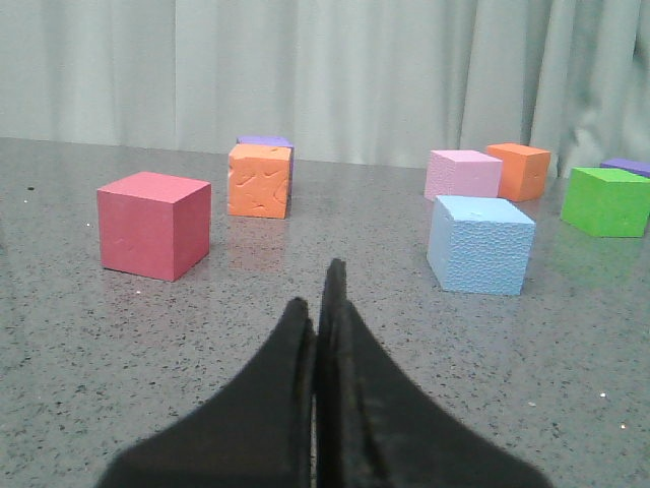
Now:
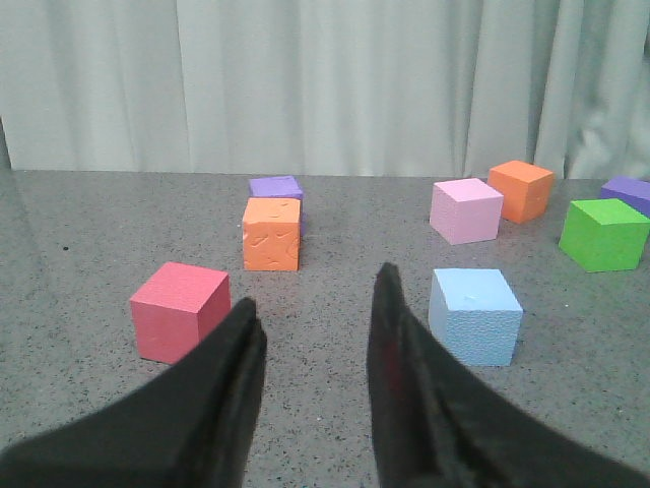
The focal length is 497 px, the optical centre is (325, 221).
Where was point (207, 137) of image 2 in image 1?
[195, 112]
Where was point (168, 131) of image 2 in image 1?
[154, 104]
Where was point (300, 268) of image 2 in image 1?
[287, 217]
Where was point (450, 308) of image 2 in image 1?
[456, 219]
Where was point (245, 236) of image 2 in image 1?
[230, 174]
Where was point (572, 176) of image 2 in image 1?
[565, 174]
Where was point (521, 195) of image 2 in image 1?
[519, 170]
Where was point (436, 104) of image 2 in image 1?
[431, 91]
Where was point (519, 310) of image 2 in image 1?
[532, 225]
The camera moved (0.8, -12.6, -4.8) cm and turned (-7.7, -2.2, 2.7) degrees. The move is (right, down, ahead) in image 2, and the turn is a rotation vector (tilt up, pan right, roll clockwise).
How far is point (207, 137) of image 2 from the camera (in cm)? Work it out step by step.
Match in image 1: (195, 112)
Lens distortion: small
With the camera's turn undone = (195, 112) rotated by (7.7, 2.2, -2.7) degrees = (204, 47)
Disparity in y = 47 − 137 = -90 px
Pixels from centre = 47 − 221 = -174 px
Depth = (focal length × move down − pixels from centre × move ahead) / disparity = (497 × (-12.6) − (-174) × (-4.8)) / (-90) = (-6262.2 − 835.2) / (-90) = -7097.4 / (-90) = 78.9 cm
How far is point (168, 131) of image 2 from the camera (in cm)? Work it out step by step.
Match in image 1: (154, 104)
Lens distortion: small
With the camera's turn undone = (154, 104) rotated by (7.7, 2.2, -2.7) degrees = (162, 41)
Disparity in y = 41 − 131 = -90 px
Pixels from centre = 41 − 221 = -180 px
Depth = (focal length × move down − pixels from centre × move ahead) / disparity = (497 × (-12.6) − (-180) × (-4.8)) / (-90) = (-6262.2 − 864) / (-90) = -7126.2 / (-90) = 79.2 cm
